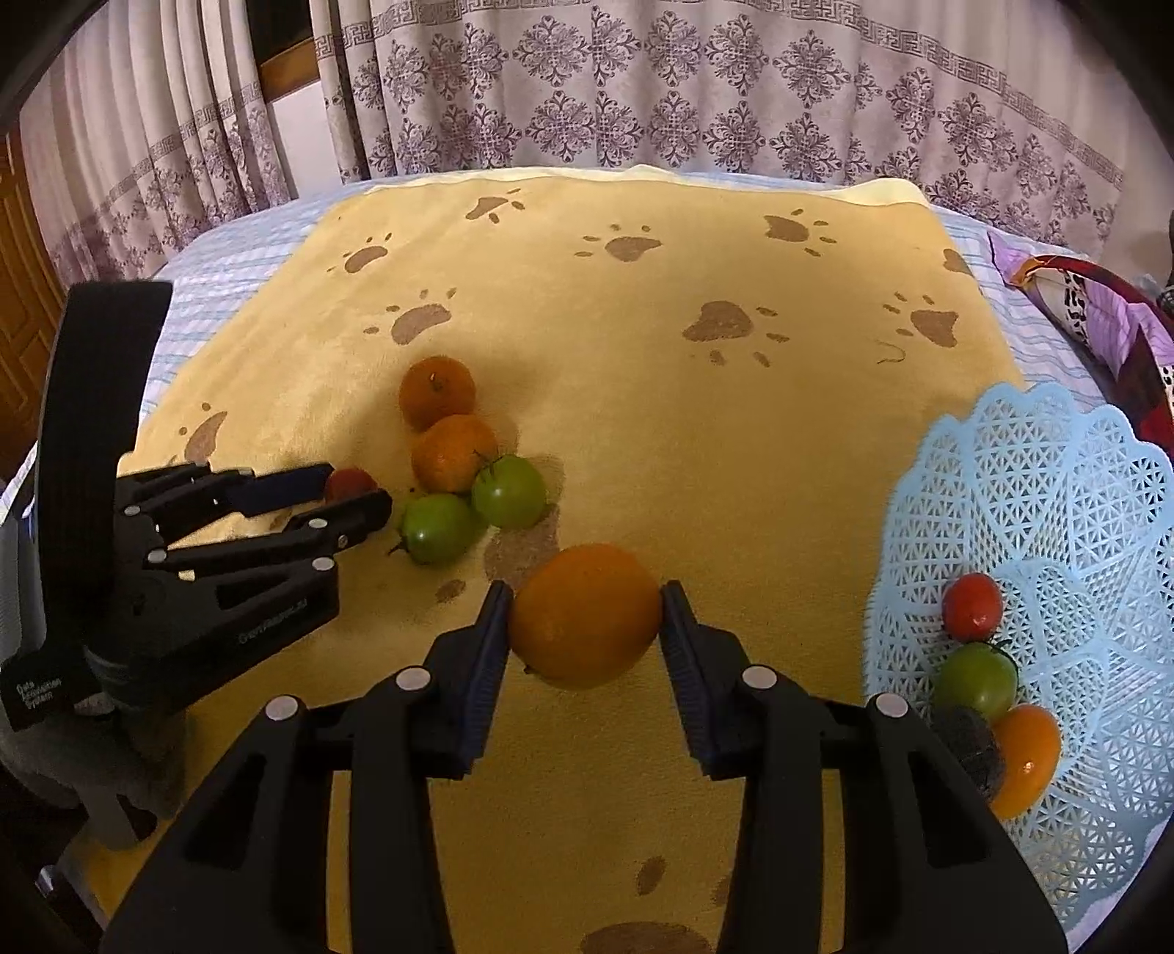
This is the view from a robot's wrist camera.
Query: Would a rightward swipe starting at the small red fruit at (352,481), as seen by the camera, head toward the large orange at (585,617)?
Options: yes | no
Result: yes
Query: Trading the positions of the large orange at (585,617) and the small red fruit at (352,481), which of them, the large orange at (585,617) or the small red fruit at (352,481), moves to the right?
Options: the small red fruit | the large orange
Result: the small red fruit
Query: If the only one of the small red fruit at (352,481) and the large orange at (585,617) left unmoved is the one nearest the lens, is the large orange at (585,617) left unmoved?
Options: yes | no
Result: yes
